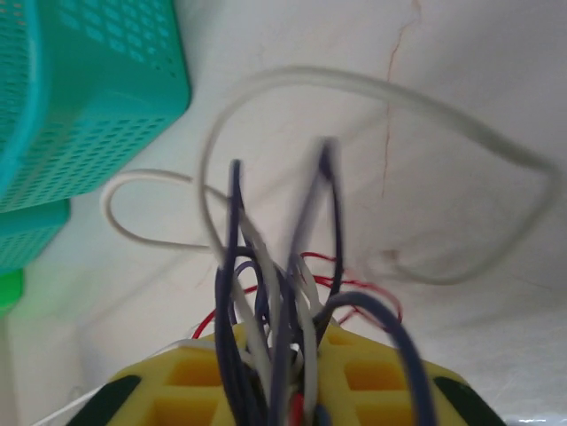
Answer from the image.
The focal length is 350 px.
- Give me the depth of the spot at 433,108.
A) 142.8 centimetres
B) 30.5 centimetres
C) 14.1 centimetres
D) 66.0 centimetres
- C) 14.1 centimetres
